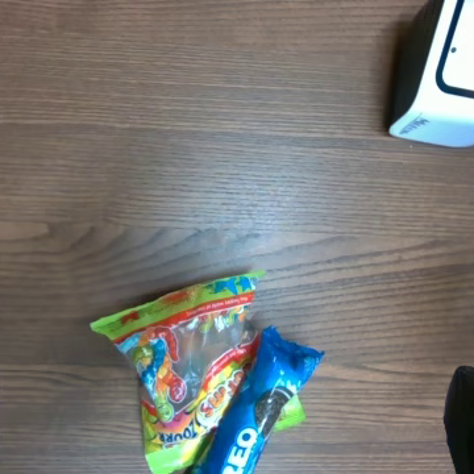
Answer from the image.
The lateral move that lines the hand up with the white barcode scanner is 204 millimetres right.
The distance from the camera to the gummy bag at (184, 336) is 329 millimetres.
In the left-right direction, the blue Oreo pack is displaced from the claw by 58 millimetres right.
